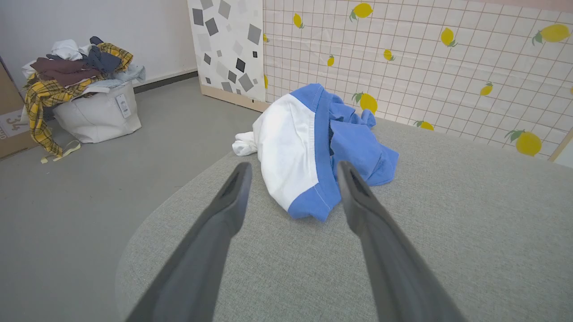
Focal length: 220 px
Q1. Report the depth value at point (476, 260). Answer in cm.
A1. around 21.6 cm

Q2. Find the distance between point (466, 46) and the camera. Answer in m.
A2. around 0.728 m

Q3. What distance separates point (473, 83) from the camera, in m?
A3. around 0.765 m

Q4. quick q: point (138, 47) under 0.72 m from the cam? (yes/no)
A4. no

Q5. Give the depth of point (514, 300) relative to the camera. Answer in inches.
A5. around 7.2 in

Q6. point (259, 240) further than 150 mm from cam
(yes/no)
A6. yes

